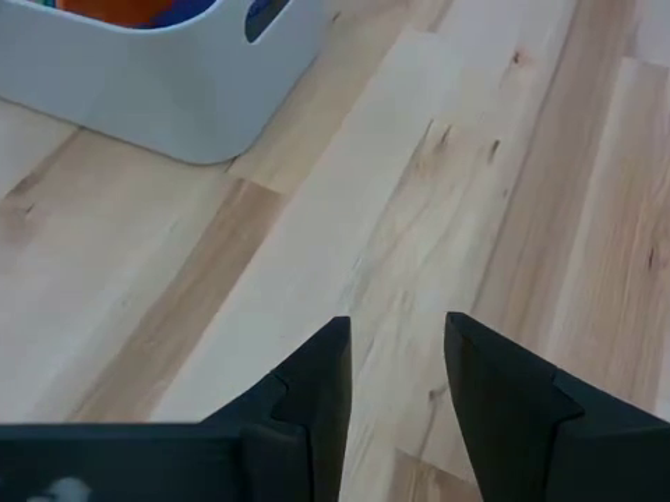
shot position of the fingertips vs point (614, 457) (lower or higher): higher
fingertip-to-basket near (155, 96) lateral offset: 9 cm left
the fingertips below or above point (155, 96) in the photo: below
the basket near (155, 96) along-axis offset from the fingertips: 10 cm
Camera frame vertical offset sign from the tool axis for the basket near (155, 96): up
